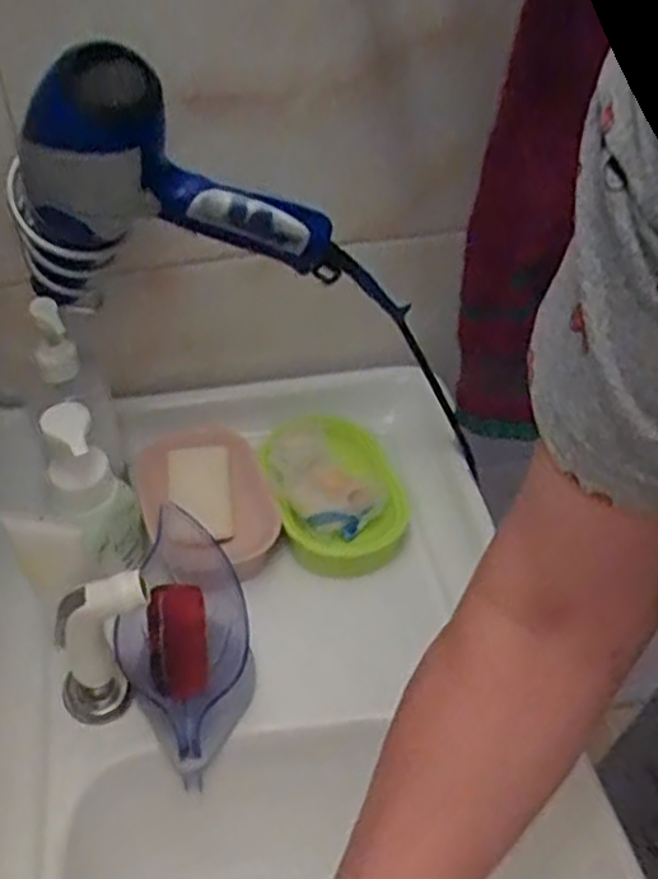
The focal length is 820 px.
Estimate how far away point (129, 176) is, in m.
0.504
